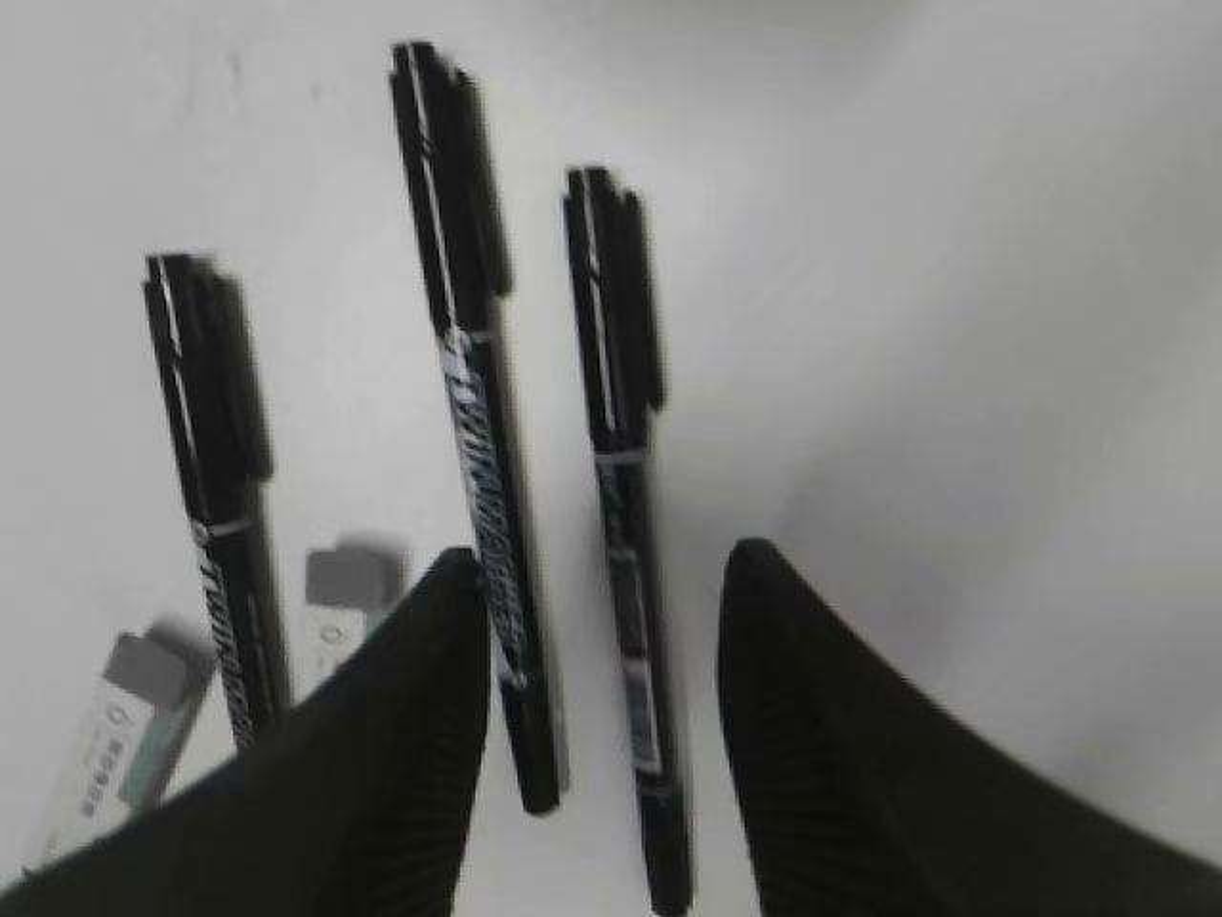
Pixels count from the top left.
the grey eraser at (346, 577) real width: 1.0 cm
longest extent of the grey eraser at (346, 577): 1.5 cm
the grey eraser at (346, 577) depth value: 16.6 cm
